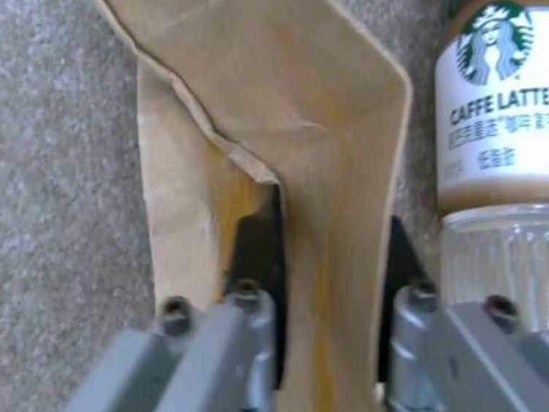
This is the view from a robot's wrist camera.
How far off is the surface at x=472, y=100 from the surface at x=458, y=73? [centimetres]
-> 1 cm
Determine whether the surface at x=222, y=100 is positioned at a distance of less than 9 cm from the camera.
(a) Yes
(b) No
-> b
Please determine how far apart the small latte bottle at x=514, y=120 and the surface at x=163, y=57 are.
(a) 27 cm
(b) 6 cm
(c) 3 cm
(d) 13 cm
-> d
